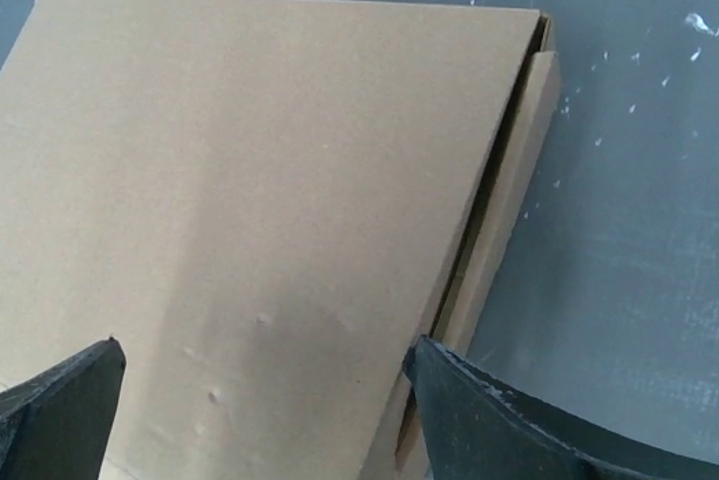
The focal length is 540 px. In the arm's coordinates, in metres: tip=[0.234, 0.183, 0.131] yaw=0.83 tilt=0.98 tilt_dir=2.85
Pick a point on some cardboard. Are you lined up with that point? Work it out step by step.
Cardboard: pixel (227, 183)
Going straight down, the gripper lands at: (306, 340)
Offset right in the picture ~ -0.041 m
Offset up in the picture ~ 0.053 m
Picture right, in the arm's axes = (cos(yaw), sin(yaw)) = (cos(0.83), sin(0.83)) = (0.675, 0.738)
Picture up, in the arm's axes = (-sin(yaw), cos(yaw)) = (-0.738, 0.675)
Move = offset right * picture right + offset up * picture up = -0.041 * (0.675, 0.738) + 0.053 * (-0.738, 0.675) = (-0.067, 0.006) m
New position = tip + move = (0.234, 0.183) + (-0.067, 0.006) = (0.167, 0.189) m
Length of the move = sqrt((-0.067)**2 + 0.006**2) = 0.067 m
Lined up (within 0.02 m)? 0.067 >= 0.02, so no
